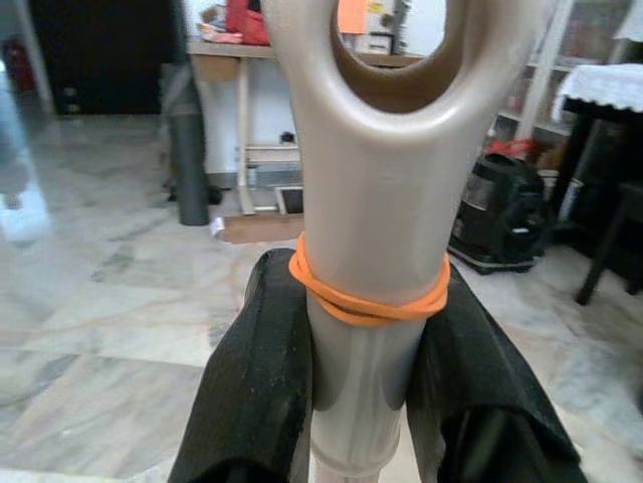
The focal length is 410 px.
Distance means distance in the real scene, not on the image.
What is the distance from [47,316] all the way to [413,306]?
1400 millimetres

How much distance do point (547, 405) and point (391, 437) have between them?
37 mm

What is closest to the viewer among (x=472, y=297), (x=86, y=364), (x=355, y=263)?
(x=355, y=263)

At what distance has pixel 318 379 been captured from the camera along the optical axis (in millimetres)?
78

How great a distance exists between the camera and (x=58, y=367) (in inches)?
40.45

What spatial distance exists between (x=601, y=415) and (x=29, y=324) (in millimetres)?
1521

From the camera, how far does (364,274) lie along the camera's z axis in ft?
0.191

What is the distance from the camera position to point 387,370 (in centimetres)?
7.1

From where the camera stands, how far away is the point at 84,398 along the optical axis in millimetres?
958

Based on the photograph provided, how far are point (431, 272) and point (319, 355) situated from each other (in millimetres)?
26

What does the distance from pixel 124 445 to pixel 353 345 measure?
1.011 m

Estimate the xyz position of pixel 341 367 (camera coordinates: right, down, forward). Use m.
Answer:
(0.003, 0.022, 0.071)

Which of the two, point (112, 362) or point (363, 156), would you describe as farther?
point (112, 362)

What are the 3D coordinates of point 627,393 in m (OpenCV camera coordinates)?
(0.784, 0.399, 1.052)

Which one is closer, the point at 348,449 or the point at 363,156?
the point at 363,156

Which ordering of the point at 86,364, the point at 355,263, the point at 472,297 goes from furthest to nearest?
the point at 86,364 → the point at 472,297 → the point at 355,263

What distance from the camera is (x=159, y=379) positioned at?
1.020 metres

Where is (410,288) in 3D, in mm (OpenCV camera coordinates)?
(13, 7, 60)

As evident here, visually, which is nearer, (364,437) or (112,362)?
(364,437)

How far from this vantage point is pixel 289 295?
0.075 metres

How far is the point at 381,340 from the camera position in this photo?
0.065 metres

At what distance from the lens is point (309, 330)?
71 mm

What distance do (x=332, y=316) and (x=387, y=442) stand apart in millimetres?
46
